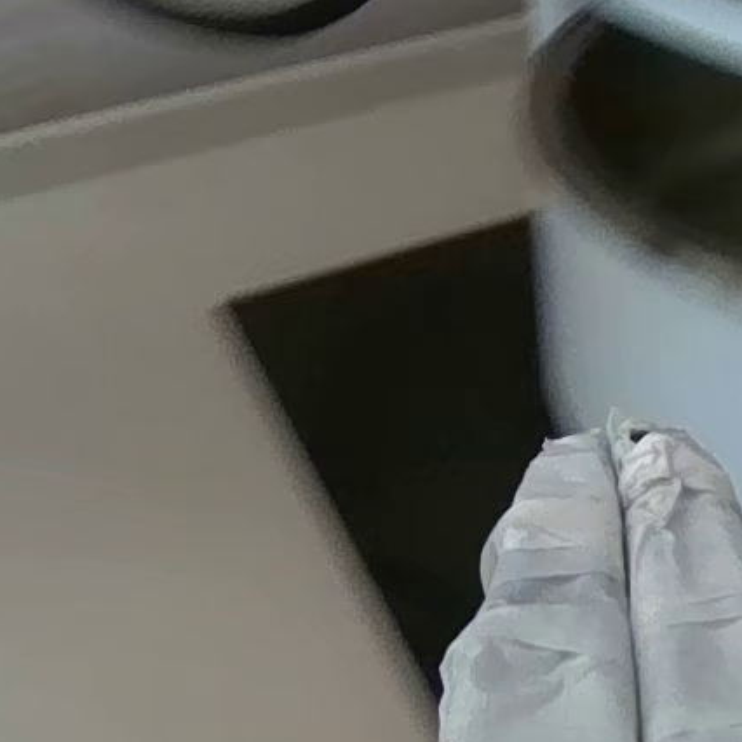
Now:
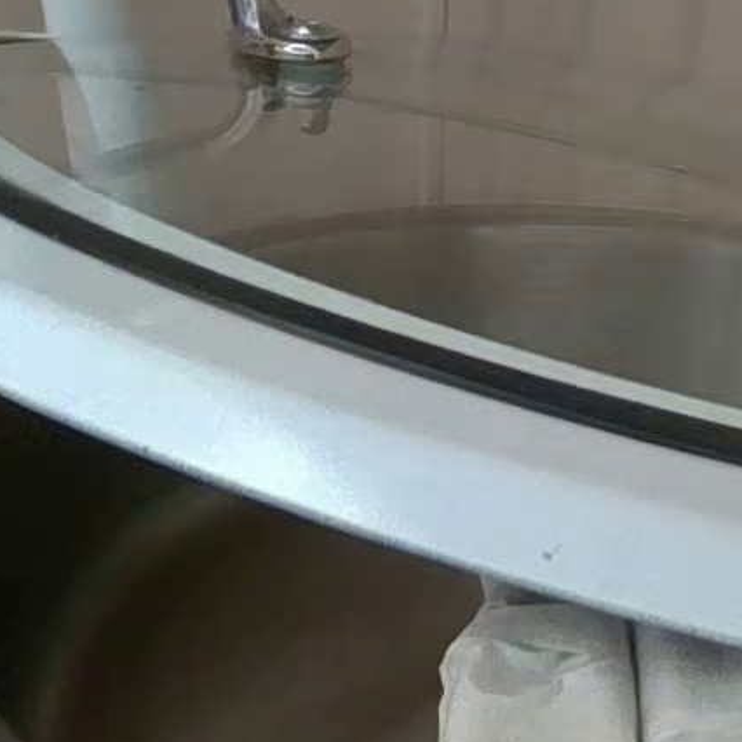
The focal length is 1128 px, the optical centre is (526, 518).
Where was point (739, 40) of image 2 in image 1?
out of view
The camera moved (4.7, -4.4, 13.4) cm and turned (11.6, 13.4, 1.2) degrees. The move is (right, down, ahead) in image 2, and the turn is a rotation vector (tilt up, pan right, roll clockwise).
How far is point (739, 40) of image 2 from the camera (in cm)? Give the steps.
Same point in image 1: out of view, so can't triangulate
Depth by eye: about 48.0 cm
